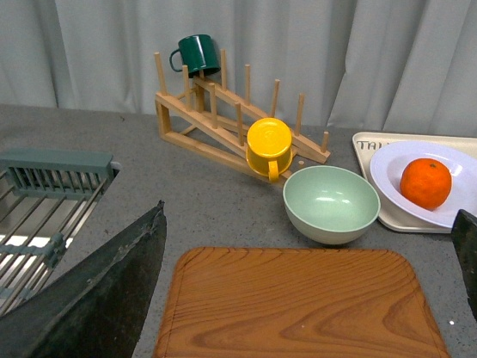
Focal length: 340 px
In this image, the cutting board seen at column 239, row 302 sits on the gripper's left.
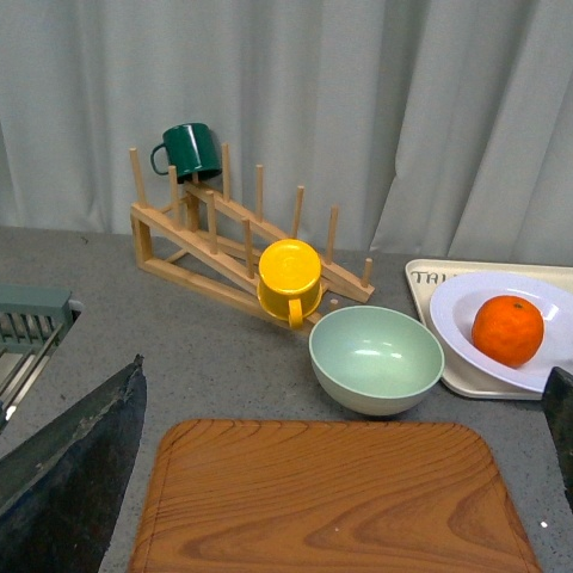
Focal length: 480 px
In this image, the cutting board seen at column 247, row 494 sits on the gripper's left.
